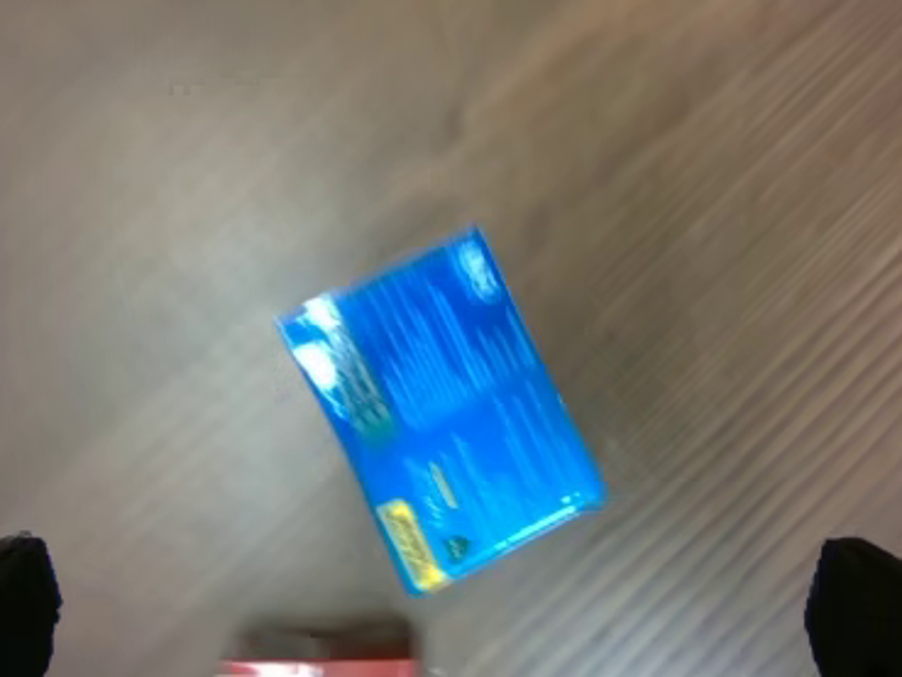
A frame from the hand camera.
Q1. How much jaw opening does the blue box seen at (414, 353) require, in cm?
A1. That'd be about 7.8 centimeters.

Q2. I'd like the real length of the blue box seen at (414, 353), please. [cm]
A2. 11.2 centimeters or so.

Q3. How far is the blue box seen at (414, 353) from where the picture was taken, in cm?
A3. It's roughly 29.2 centimeters from the lens.

